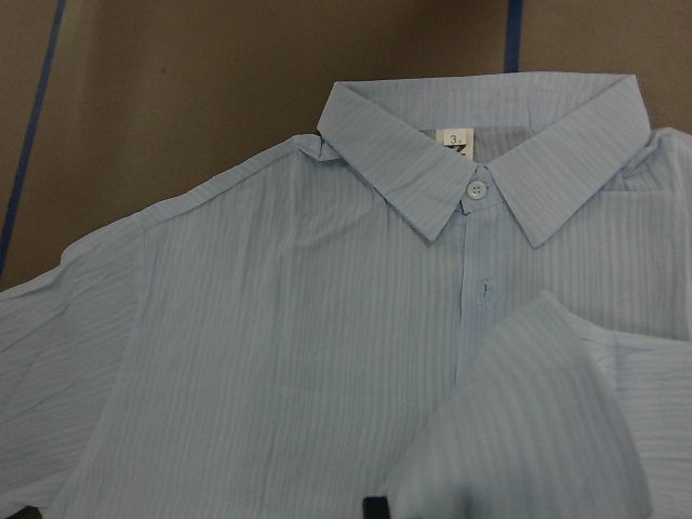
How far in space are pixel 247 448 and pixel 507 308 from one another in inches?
7.56

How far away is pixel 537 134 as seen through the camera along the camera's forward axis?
333mm

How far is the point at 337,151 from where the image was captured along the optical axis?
0.360 m

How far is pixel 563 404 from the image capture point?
238mm

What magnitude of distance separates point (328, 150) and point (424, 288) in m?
0.122

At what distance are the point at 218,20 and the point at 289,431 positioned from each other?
33.2 cm

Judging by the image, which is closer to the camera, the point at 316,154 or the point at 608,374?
the point at 608,374

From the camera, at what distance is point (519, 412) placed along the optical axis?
233mm

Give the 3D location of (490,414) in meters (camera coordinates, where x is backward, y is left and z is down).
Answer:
(-0.232, -0.066, 0.073)

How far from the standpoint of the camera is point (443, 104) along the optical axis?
35.4cm

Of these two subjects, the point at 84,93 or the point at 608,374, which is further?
the point at 84,93

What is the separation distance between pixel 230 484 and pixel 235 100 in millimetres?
282

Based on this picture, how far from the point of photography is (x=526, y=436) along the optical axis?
0.740ft

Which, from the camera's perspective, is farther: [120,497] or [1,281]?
[1,281]

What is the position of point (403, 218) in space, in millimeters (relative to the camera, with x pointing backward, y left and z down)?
(-343, -39, -27)

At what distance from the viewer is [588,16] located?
34.5 cm

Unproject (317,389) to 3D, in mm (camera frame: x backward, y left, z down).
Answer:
(-329, 20, 87)

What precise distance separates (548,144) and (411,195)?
95mm

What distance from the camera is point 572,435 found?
0.230 m

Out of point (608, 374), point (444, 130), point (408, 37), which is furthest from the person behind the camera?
point (408, 37)

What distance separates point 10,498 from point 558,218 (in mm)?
433

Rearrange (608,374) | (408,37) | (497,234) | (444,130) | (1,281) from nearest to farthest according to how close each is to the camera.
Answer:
(608,374) < (497,234) < (444,130) < (408,37) < (1,281)

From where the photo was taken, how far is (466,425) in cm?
22.9
